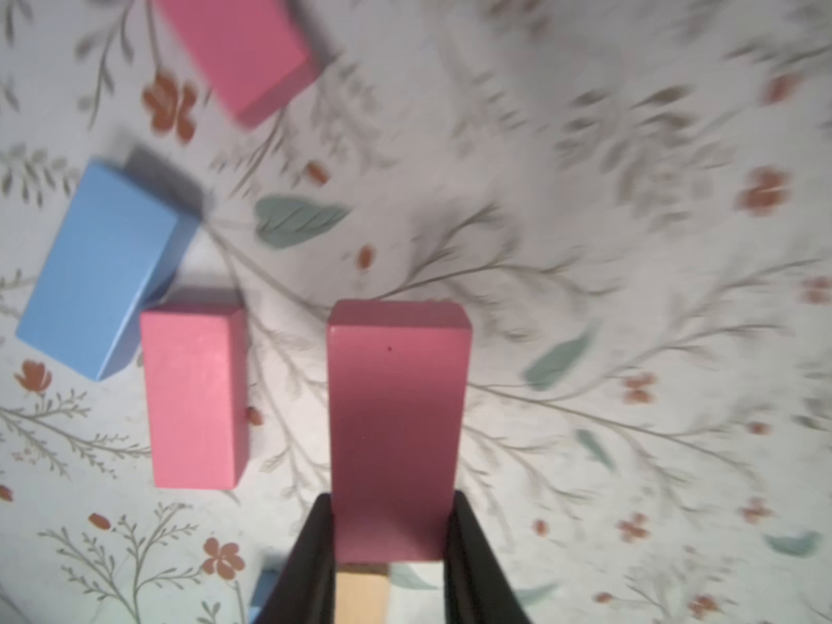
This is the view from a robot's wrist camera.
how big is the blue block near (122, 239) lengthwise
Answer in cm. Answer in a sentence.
End to end, the blue block near (122, 239) spans about 6.1 centimeters.
